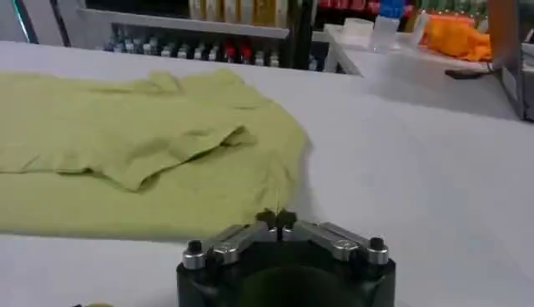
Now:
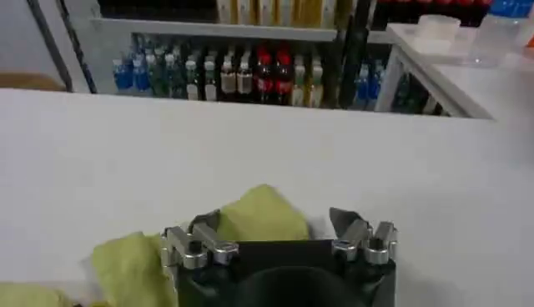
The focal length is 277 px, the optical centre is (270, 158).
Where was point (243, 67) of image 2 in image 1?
[211, 57]
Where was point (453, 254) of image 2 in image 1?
[298, 120]
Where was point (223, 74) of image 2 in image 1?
hidden
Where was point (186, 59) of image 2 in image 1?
[161, 49]
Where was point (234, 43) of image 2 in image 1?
[204, 39]
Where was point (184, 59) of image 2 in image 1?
[160, 49]
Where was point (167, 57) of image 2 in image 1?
[145, 46]
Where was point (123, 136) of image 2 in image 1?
[116, 71]
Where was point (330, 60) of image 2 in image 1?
[285, 55]
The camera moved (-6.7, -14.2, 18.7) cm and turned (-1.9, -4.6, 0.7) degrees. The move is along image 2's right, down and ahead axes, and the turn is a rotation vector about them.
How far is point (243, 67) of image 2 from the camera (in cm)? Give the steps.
Match in image 1: (211, 57)
Lens distortion: small
With the camera's turn undone = (211, 57) rotated by (1.9, 4.6, -0.7) degrees = (232, 49)
Shift in y = 49 - 67 = -18 px
Pixels from centre = 49 - 158 = -109 px
Depth = (focal length · move down - pixels from centre · move ahead) / shift = (277 · (-14.2) - (-109) · 18.7) / (-18) = (-3933.4 - (-2038.3)) / (-18) = -1895.1 / (-18) = 105.3 cm
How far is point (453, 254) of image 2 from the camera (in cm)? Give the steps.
Match in image 1: (298, 120)
Lens distortion: small
With the camera's turn undone = (298, 120) rotated by (1.9, 4.6, -0.7) degrees = (320, 110)
Shift in y = 110 - 254 = -144 px
Pixels from centre = 110 - 158 = -48 px
Depth = (focal length · move down - pixels from centre · move ahead) / shift = (277 · (-14.2) - (-48) · 18.7) / (-144) = (-3933.4 - (-897.6)) / (-144) = -3035.8 / (-144) = 21.1 cm
